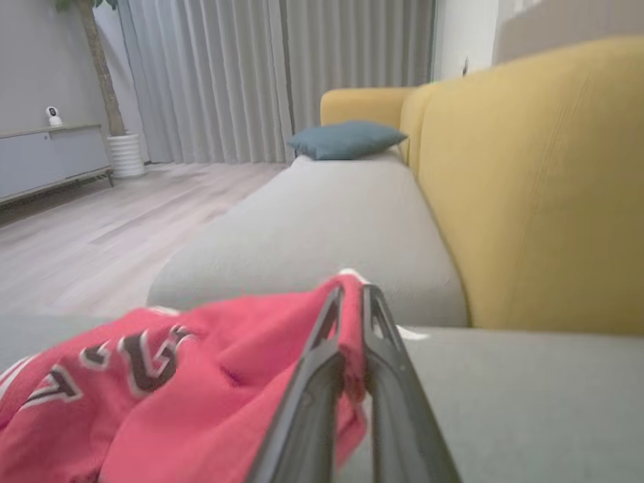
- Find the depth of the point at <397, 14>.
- Depth: 3.149 m.
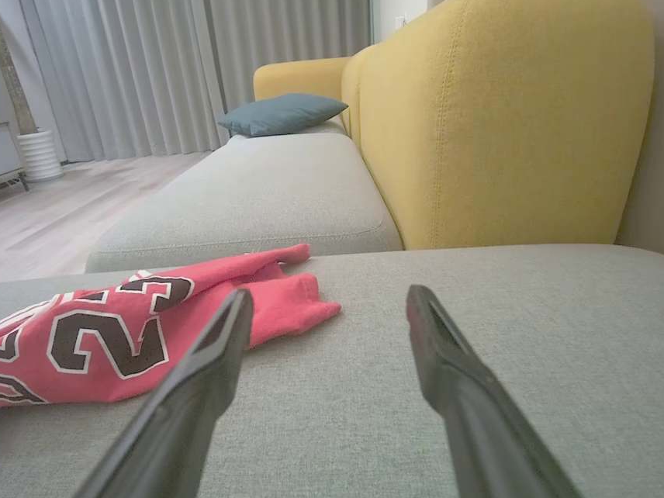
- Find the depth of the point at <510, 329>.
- Depth: 0.296 m.
